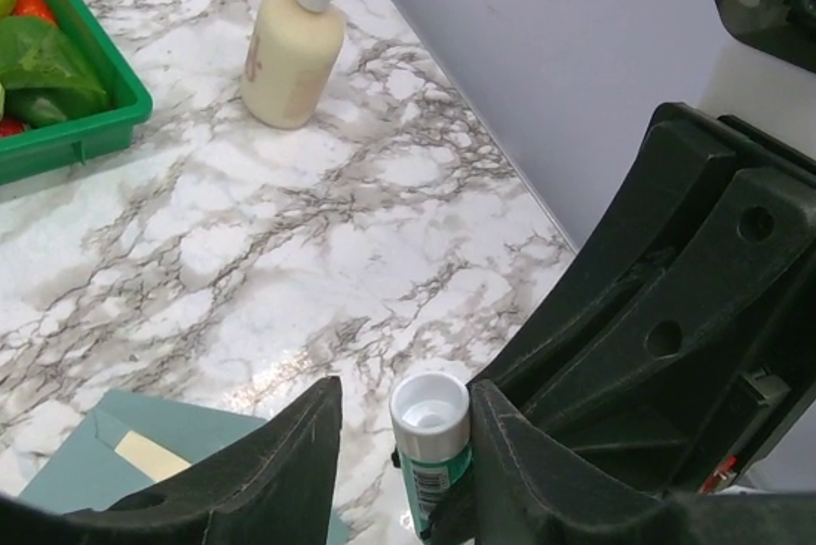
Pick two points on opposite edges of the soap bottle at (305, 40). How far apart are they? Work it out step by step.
Actual size ≈ 7.6 cm
Endpoints: (254, 28), (339, 49)
Size in pixels = sqrt((339 - 254)^2 + (49 - 28)^2) = 88 px
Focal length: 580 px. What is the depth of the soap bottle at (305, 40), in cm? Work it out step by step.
Depth = focal length * actual size / size in pixels = 580 * 7.6 / 88 = 50.1 cm
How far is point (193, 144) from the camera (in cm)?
54.6
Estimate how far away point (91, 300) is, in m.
0.456
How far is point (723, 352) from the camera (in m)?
0.150
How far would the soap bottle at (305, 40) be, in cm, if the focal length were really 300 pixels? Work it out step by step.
Depth = focal length * actual size / size in pixels = 300 * 7.6 / 88 = 25.9 cm
